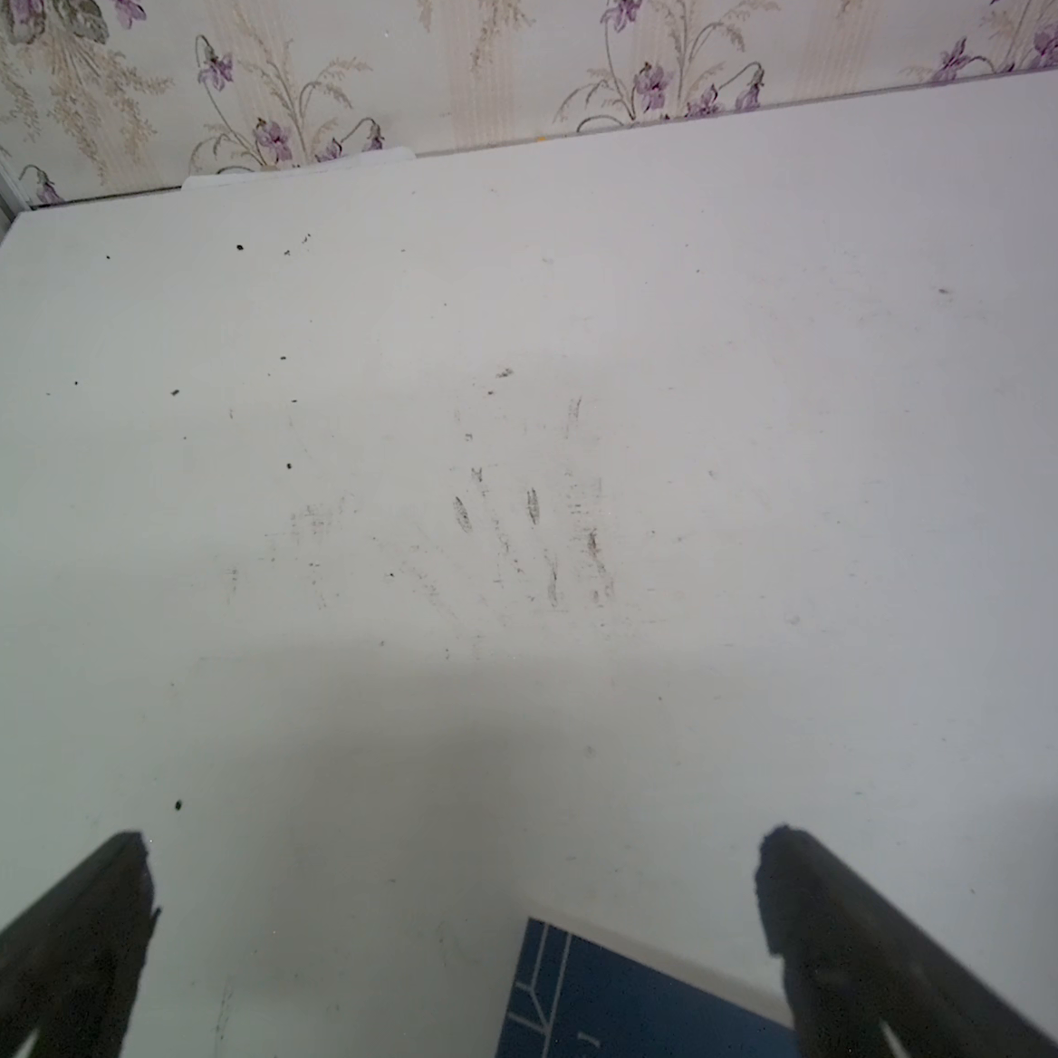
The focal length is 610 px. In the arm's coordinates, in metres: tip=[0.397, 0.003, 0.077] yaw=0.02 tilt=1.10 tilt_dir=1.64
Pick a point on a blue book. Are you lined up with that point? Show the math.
Blue book: pixel (629, 1007)
Spot straight below the gripper: (501, 908)
Gap right in the image ≈ 0.028 m
Gap up in the image ≈ -0.019 m
Image right, in the arm's axes = (cos(yaw), sin(yaw)) = (cos(0.02), sin(0.02)) = (1.000, 0.020)
Image up, in the arm's axes = (-sin(yaw), cos(yaw)) = (-0.020, 1.000)
Move = gap right * image right + gap up * image up = 0.028 * (1.000, 0.020) + (-0.019) * (-0.020, 1.000) = (0.028, -0.018) m
New position = tip + move = (0.397, 0.003) + (0.028, -0.018) = (0.425, -0.015) m
Distance to move = sqrt(0.028^2 + (-0.018)^2) = 0.033 m
Lined up (within 0.02 m)? 0.033 >= 0.02, so no
